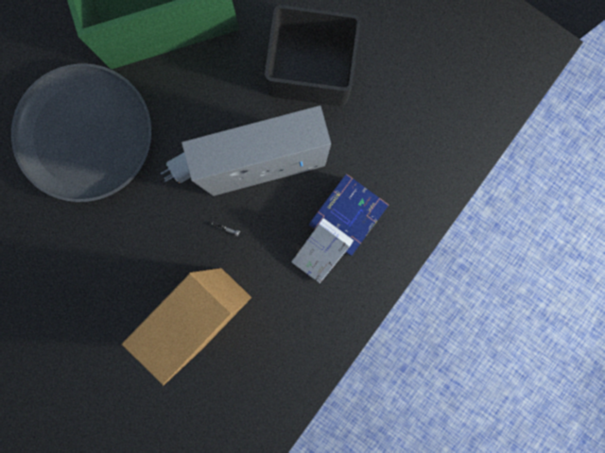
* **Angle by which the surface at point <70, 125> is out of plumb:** 90°
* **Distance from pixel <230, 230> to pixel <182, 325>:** 26 centimeters
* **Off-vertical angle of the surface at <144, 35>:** 0°
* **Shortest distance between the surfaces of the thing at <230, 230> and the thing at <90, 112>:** 13 centimeters
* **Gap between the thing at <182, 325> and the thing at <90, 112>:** 19 centimeters
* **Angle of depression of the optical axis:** 87°
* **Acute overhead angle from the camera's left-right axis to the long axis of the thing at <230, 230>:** 20°
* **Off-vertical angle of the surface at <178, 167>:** 89°
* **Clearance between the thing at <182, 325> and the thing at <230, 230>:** 5 centimeters
